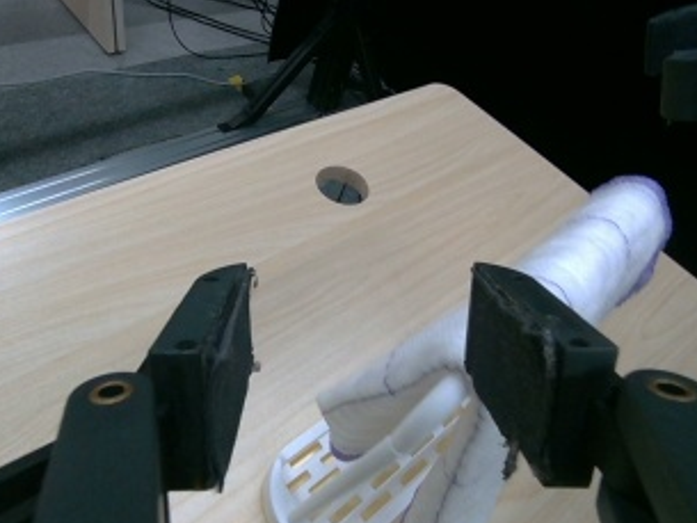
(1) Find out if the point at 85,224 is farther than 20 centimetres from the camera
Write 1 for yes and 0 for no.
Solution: 1
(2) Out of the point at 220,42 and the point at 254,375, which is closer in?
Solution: point at 254,375
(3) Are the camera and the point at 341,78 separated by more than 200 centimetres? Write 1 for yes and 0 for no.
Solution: 0
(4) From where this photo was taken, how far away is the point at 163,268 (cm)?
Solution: 34.0
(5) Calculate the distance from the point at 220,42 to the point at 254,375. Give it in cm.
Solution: 158.9
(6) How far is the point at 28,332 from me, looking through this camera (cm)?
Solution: 28.6
